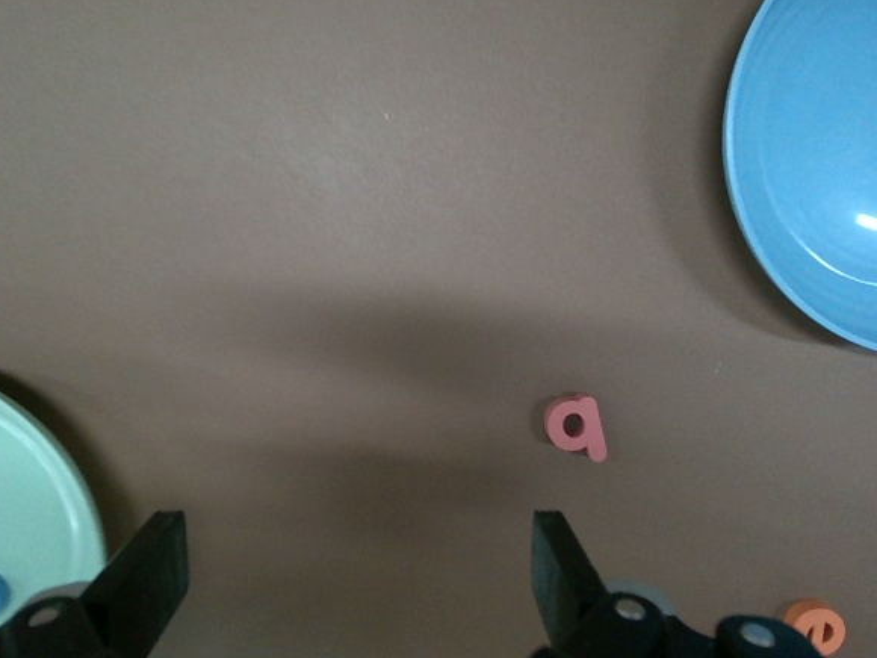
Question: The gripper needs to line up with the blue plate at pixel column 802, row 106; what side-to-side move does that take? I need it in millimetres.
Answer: Looks like 191 mm right.

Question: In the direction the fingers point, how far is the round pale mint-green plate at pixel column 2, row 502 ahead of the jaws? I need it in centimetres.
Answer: About 11.4 cm, forward only.

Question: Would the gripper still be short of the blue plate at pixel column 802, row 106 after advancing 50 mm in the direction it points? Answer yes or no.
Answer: yes

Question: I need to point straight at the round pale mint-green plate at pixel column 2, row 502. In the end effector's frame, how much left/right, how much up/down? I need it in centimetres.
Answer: Shift 18.2 cm left and 4.6 cm down.

